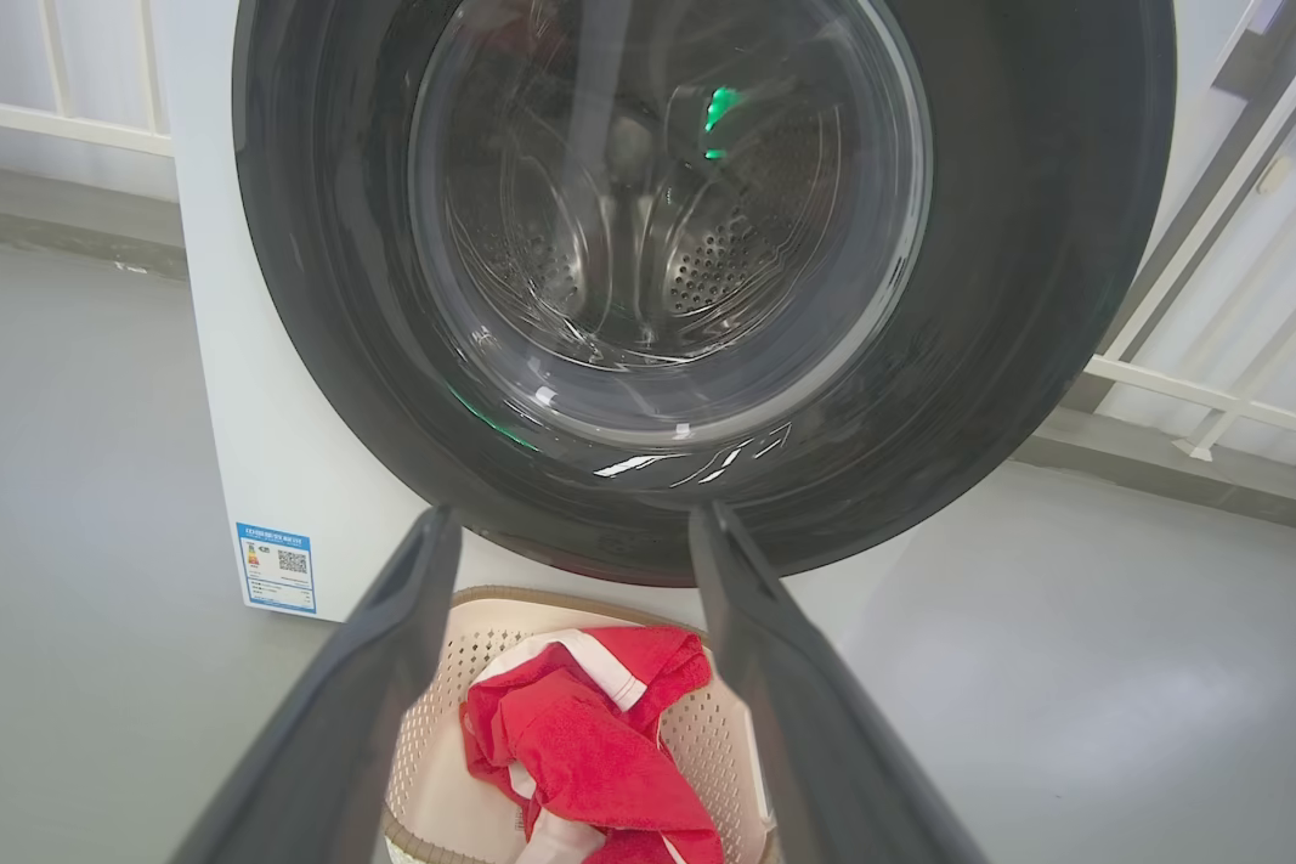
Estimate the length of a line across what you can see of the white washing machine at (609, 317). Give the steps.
Physical span ≈ 56.2 cm
Edges: (197, 317), (1109, 317)
Apparent span = 1109 - 197 = 912 px
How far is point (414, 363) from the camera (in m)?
0.402
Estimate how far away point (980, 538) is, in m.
0.976
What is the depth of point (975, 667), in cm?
73.2
